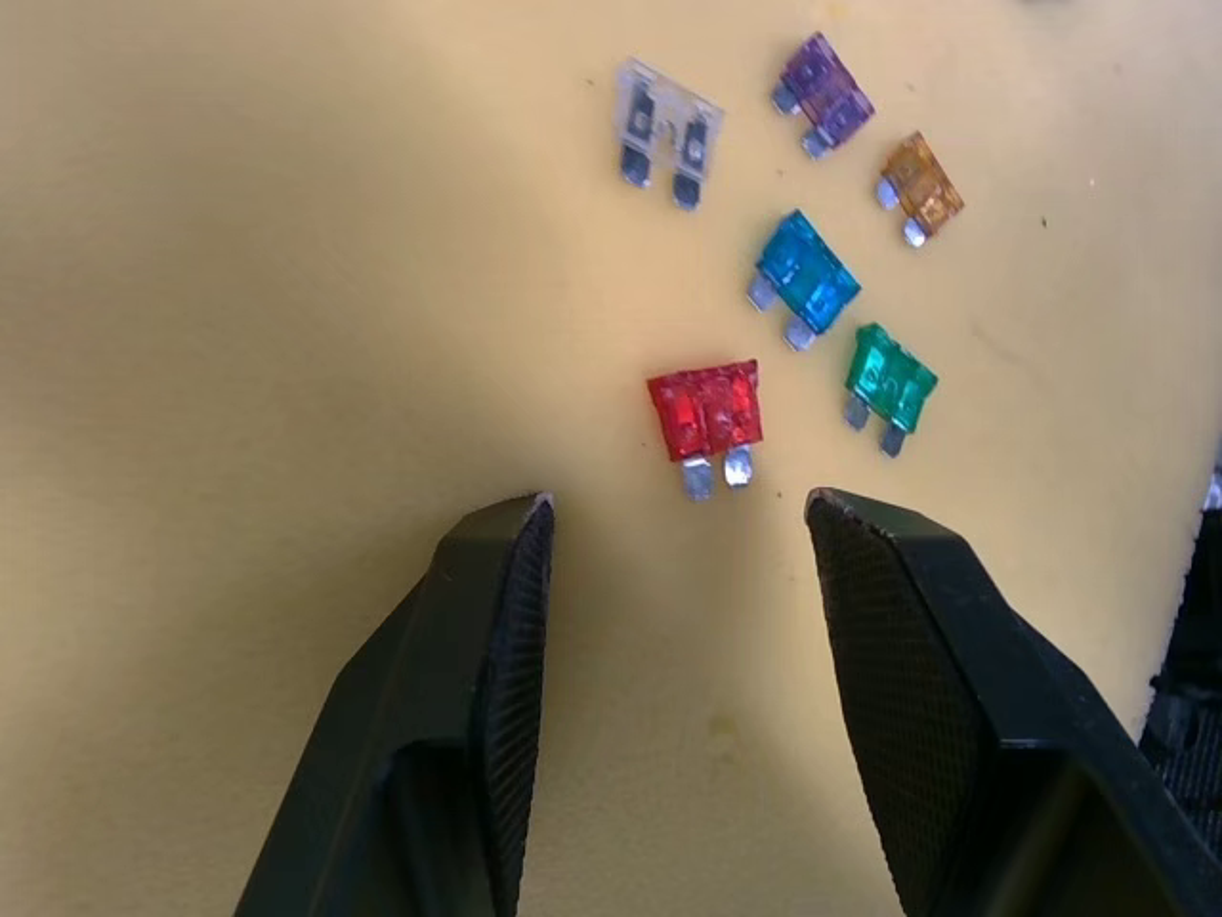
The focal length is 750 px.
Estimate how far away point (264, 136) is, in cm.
8.8
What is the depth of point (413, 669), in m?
0.06
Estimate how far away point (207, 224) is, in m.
0.08
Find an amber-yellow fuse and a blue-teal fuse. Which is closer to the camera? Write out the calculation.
Amber-yellow fuse: pixel (917, 182), depth ≈ 15.0 cm
Blue-teal fuse: pixel (806, 274), depth ≈ 12.7 cm
Comparison: 12.7 < 15.0
Answer: blue-teal fuse
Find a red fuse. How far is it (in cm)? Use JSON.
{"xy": [705, 415], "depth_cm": 11.1}
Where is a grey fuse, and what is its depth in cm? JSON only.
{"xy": [665, 127], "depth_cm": 11.6}
